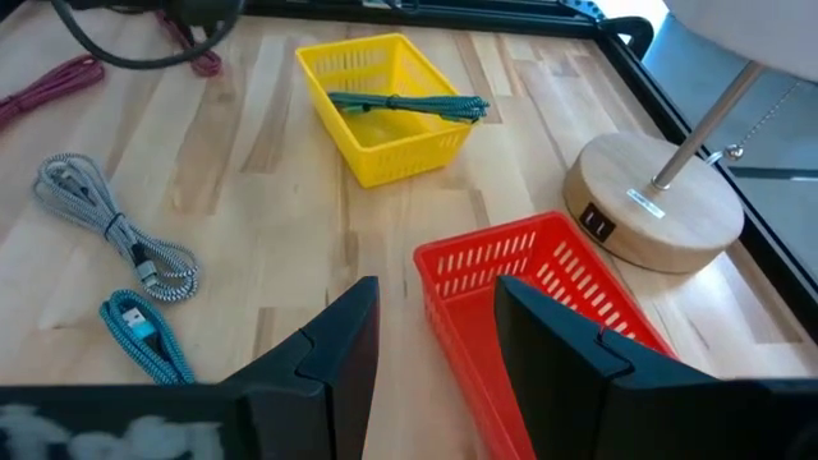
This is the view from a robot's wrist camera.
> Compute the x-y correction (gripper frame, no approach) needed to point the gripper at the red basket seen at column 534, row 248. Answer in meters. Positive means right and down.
[0.079, 0.060]
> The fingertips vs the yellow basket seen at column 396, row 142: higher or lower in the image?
lower
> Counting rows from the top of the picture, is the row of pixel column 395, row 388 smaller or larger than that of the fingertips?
larger
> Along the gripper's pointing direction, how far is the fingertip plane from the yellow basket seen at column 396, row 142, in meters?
0.227
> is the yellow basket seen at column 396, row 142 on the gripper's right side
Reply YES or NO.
NO
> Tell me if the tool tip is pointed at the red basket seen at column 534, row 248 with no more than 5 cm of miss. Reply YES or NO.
NO
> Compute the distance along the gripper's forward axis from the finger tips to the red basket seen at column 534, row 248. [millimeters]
172
